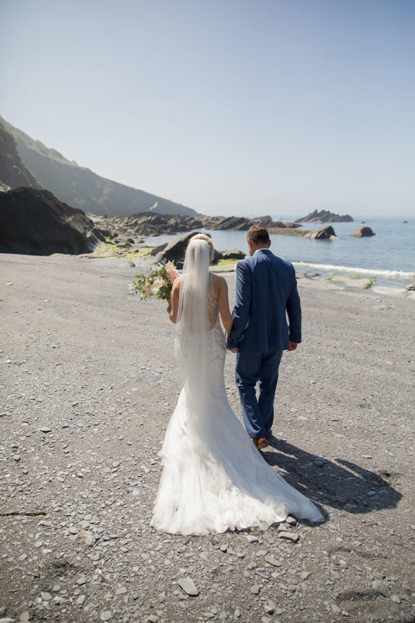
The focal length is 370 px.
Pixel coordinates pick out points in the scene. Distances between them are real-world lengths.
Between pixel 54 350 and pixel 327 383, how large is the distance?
546 cm

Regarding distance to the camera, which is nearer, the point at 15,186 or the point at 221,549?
the point at 221,549

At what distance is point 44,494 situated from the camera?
3.68 meters

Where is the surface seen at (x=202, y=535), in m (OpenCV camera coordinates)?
(-0.05, 1.95, 3.20)

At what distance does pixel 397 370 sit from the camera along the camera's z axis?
7602 mm

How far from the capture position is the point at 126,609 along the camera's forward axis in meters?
2.54

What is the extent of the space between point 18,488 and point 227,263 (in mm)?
21067

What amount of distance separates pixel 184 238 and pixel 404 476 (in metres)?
18.4

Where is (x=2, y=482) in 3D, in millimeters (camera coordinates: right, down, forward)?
(-2125, 1769, 3820)

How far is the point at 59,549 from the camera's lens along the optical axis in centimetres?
304

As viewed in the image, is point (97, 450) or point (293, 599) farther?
point (97, 450)

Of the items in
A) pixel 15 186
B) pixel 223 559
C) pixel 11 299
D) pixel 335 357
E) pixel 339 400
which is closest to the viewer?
pixel 223 559

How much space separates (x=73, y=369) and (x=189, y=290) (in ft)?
12.5

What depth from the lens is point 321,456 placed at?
4.62 meters

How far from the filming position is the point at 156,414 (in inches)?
214

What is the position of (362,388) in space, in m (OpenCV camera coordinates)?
(2.83, 1.40, 6.70)

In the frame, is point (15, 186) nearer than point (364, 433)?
No

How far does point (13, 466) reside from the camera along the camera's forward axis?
4078 millimetres

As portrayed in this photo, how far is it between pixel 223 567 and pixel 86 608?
3.37 ft

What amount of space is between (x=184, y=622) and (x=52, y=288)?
1217 centimetres

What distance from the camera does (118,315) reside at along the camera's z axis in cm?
1067

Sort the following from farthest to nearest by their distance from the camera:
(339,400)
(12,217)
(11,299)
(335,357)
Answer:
(12,217), (11,299), (335,357), (339,400)

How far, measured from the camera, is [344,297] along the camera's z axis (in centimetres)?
1534
